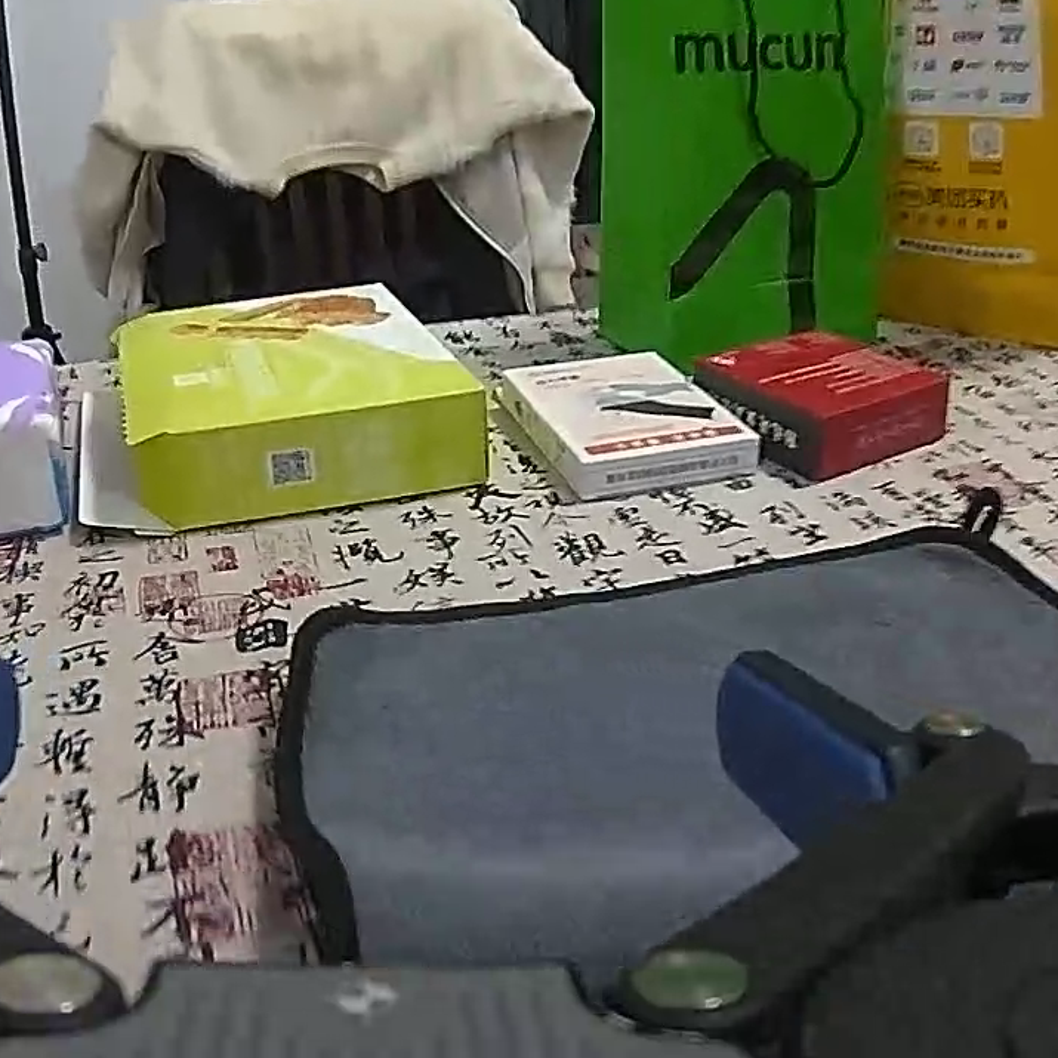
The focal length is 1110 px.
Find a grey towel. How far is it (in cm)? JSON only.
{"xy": [688, 706], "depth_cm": 33.3}
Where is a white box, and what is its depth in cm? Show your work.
Location: (622, 425)
Endpoints: (519, 440), (731, 412)
Size in the image = sqrt((731 - 519)^2 + (440 - 412)^2) = 214 px
True size ≈ 11.3 cm
Depth = focal length * true size / size in the image = 1110 * 11.3 / 214 = 58.6 cm
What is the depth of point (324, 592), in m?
0.456
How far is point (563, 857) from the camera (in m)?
0.264
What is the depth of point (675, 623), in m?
0.394
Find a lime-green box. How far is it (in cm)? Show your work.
Location: (298, 404)
Endpoints: (123, 428), (476, 379)
Size in the image = sqrt((476 - 123)^2 + (428 - 379)^2) = 356 px
True size ≈ 17.0 cm
Depth = focal length * true size / size in the image = 1110 * 17.0 / 356 = 53.0 cm
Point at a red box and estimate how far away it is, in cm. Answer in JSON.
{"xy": [820, 400], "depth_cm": 52.7}
